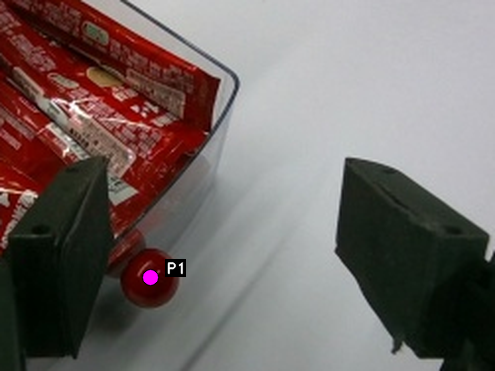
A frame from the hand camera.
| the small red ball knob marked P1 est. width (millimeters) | 17 |
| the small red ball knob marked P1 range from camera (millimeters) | 123 |
